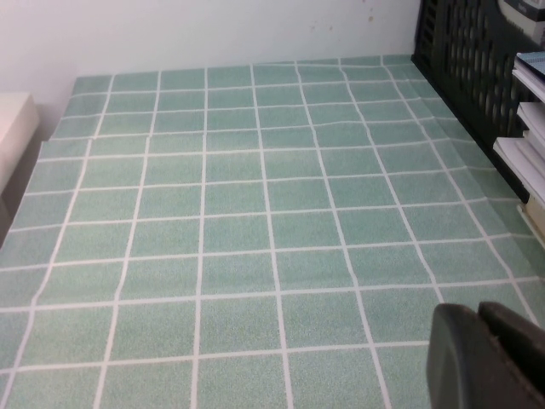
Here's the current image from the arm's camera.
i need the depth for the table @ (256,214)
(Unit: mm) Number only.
359

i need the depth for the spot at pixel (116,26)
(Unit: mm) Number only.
503

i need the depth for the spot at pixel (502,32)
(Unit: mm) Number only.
385

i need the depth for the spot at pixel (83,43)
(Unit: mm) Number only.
509

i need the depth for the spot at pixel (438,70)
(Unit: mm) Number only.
491

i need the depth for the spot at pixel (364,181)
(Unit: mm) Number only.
390

